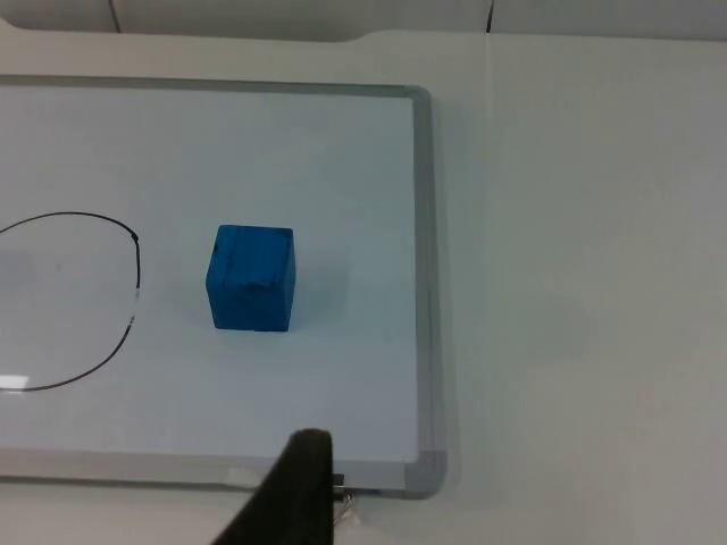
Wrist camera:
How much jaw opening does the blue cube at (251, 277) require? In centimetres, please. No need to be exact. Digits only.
6

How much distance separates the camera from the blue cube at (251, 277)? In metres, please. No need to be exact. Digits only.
0.43

